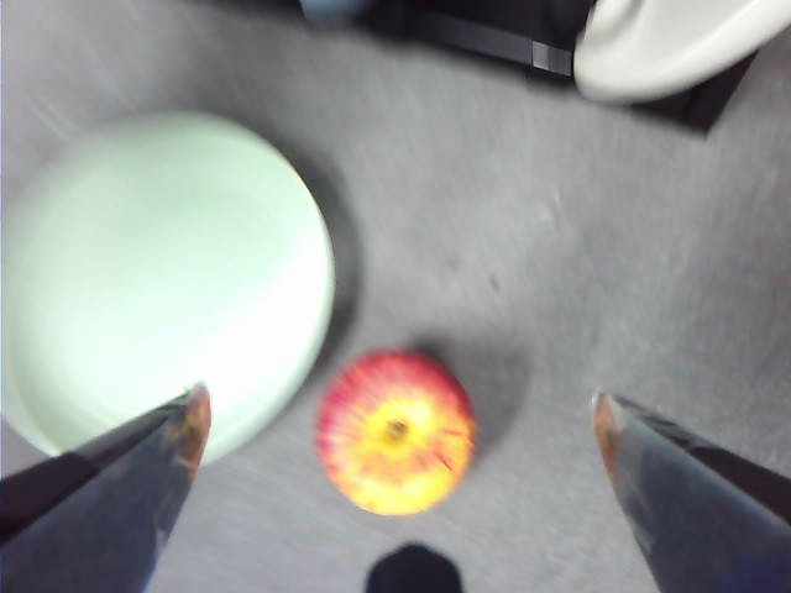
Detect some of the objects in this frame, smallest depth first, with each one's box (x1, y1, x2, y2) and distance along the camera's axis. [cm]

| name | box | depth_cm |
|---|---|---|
| red apple | [316, 351, 476, 515] | 22.9 |
| white plastic object | [573, 0, 791, 103] | 26.5 |
| light green plate | [2, 114, 334, 461] | 33.1 |

